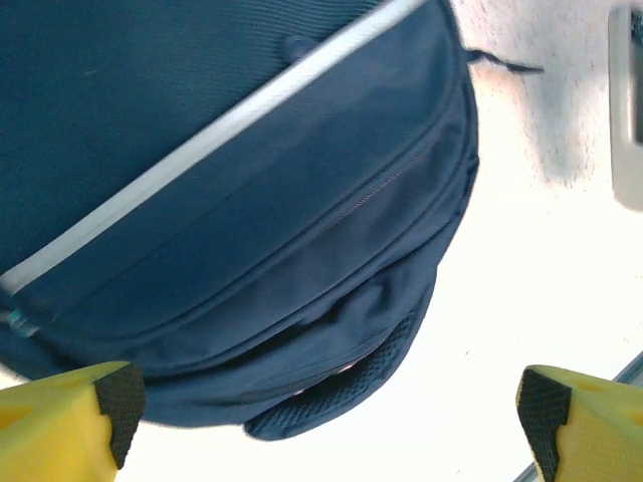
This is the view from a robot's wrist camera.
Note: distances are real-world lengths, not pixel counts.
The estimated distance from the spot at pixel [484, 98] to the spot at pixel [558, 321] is 20 cm.
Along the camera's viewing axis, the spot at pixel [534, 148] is 35 cm out.
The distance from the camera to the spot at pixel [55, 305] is 17 cm.
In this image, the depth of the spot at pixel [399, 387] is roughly 28 cm.
